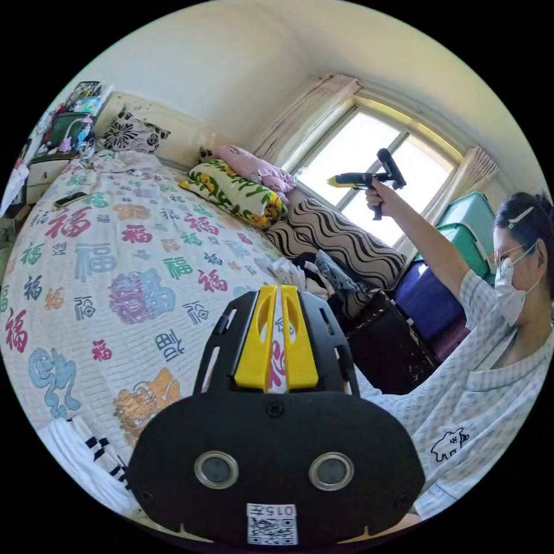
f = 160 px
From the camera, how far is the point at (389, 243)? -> 5.3ft
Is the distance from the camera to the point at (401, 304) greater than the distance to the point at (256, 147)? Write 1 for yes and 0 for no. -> 0
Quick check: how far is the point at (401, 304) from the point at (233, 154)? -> 6.7ft
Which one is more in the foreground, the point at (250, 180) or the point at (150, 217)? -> The point at (150, 217)
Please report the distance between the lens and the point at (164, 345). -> 1.2ft
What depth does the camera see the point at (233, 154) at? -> 4.5ft
